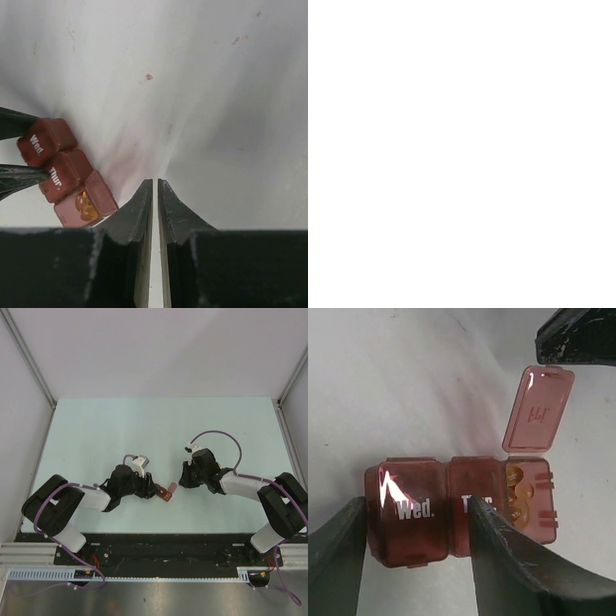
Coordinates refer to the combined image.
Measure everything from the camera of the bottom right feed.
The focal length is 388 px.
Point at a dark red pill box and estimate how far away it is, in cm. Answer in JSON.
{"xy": [408, 511], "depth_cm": 14.1}
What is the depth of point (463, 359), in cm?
19.2
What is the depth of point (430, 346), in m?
0.184
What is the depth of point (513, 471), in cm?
16.8
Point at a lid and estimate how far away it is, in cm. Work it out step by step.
Position in the image: (539, 410)
Edge pixels: (523, 453), (551, 367)
Span in the image = √((551 − 523)² + (453 − 367)²) = 90 px
Physical span ≈ 3.9 cm
Depth = focal length × physical span / span in the image = 388 × 3.9 / 90 = 16.8 cm
